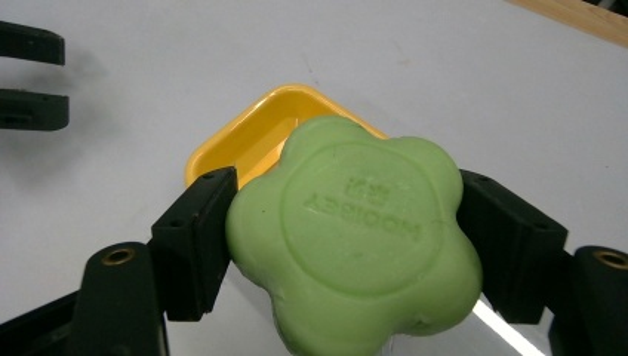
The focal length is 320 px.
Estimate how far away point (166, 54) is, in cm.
26.6
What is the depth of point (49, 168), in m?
0.213
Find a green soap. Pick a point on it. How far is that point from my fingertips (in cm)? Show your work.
Where the fingertips would meet: pixel (338, 196), depth ≈ 11.2 cm
Green soap: pixel (350, 242), depth ≈ 6.3 cm
Ahead = object depth - fingertip depth = 6.3 - 11.2 = -4.9 cm
Right of the fingertips ≈ -0.2 cm
Down from the fingertips ≈ 0.6 cm
Straight-line distance = √(ahead² + right² + down²) = √((-4.9)² + (-0.2)² + 0.6²) = 4.9 cm
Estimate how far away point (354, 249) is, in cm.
6.3
